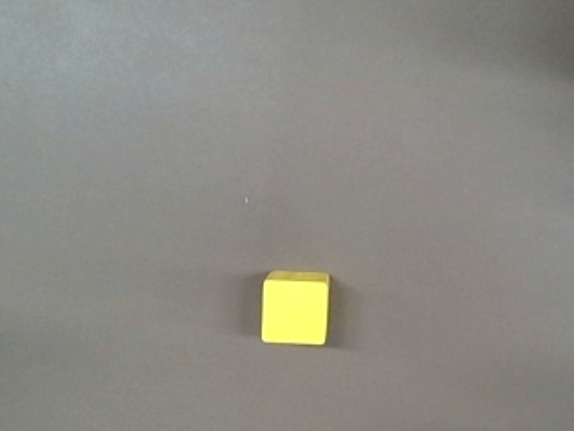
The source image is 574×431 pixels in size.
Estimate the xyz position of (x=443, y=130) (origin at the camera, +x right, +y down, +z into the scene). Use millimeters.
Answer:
(127, -69, 566)

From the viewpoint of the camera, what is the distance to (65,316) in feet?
2.00

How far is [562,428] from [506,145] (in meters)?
0.25

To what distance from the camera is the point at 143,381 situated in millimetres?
606

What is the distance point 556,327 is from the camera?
56.7cm

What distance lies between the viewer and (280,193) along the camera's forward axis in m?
0.58

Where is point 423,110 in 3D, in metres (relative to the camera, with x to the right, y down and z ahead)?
(0.111, -0.084, 0.566)

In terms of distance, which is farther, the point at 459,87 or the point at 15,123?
the point at 15,123

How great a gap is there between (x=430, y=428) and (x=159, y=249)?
0.28 m

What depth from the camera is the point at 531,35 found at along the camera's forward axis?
1.815 feet

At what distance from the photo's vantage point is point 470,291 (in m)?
0.57

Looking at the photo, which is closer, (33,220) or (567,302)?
(567,302)

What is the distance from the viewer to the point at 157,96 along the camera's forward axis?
58.7cm

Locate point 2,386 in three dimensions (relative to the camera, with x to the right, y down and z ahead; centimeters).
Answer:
(-24.7, 15.0, 61.8)

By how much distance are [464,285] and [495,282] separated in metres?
0.03

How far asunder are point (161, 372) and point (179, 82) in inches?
9.64

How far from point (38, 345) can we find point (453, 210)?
372 millimetres

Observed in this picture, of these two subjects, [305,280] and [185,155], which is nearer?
[305,280]

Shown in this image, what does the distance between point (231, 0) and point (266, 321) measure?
258 millimetres

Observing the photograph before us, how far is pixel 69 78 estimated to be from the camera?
593mm

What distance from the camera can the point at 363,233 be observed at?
578mm
